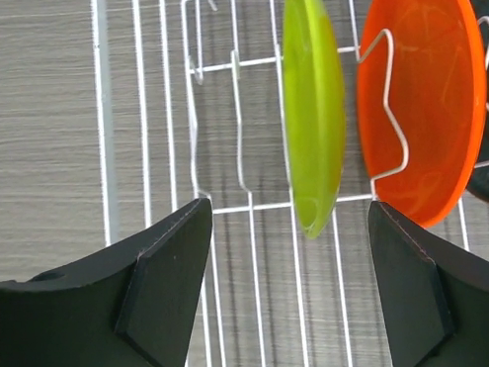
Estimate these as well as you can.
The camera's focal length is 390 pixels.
1. Would the right arm have the shorter reach to the orange plate near (x=422, y=3), if arms stood at the photo's left and right edges?
A) no
B) yes
B
2. Suppose a fan blew on the orange plate near (x=422, y=3) from the side that faces away from the centre of the picture. Which way would it get pushed, left or right?
A) left
B) right
A
